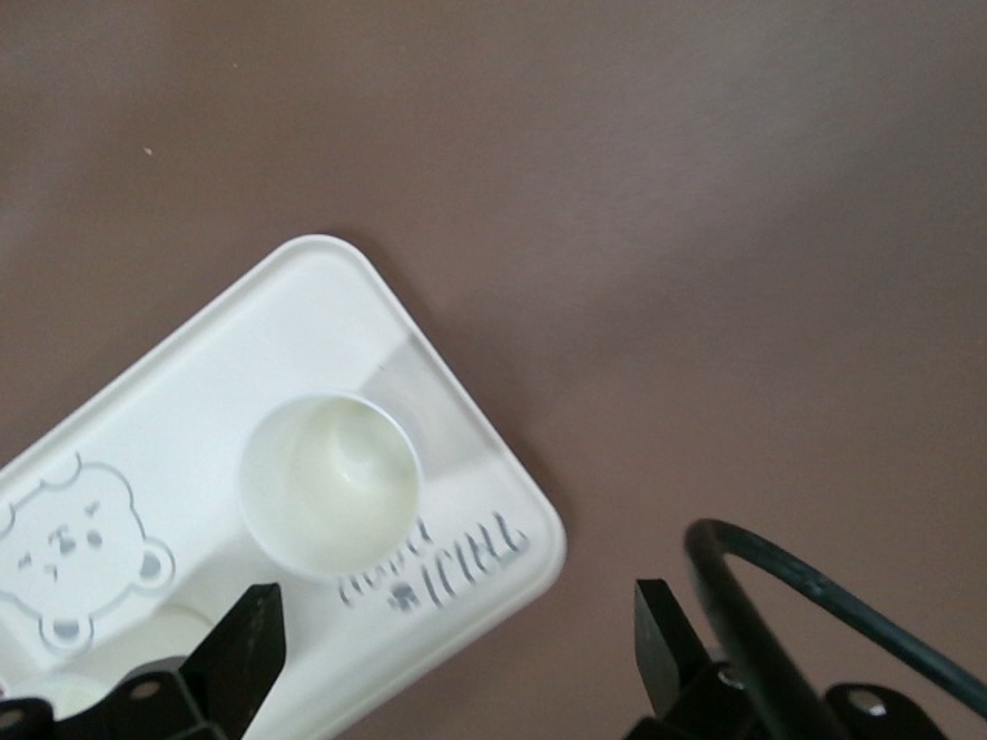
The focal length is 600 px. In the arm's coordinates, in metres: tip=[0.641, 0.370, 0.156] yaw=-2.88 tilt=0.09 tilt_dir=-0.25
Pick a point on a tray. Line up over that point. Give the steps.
Tray: pixel (125, 538)
Where the gripper would land: (497, 464)
Error right in the image ≈ -0.209 m
Error up in the image ≈ -0.043 m
Image right, in the arm's axes = (cos(yaw), sin(yaw)) = (cos(-2.88), sin(-2.88)) = (-0.966, -0.259)
Image up, in the arm's axes = (-sin(yaw), cos(yaw)) = (0.259, -0.966)
Move = error right × image right + error up × image up = -0.209 × (-0.966, -0.259) + (-0.043) × (0.259, -0.966) = (0.191, 0.096) m
New position = tip + move = (0.641, 0.370) + (0.191, 0.096) = (0.832, 0.466) m
Distance to move = √(0.191² + 0.096²) = 0.214 m
Lined up before the move (within 0.02 m)? 0.214 ≥ 0.02, so no
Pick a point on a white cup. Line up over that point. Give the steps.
White cup: pixel (330, 469)
Where the gripper would land: (497, 464)
Error right in the image ≈ -0.089 m
Error up in the image ≈ -0.002 m
Image right, in the arm's axes = (cos(yaw), sin(yaw)) = (cos(-2.88), sin(-2.88)) = (-0.966, -0.259)
Image up, in the arm's axes = (-sin(yaw), cos(yaw)) = (0.259, -0.966)
Move = error right × image right + error up × image up = -0.089 × (-0.966, -0.259) + (-0.002) × (0.259, -0.966) = (0.085, 0.025) m
New position = tip + move = (0.641, 0.370) + (0.085, 0.025) = (0.726, 0.395) m
Distance to move = √(0.085² + 0.025²) = 0.089 m
Lined up before the move (within 0.02 m)? 0.089 ≥ 0.02, so no
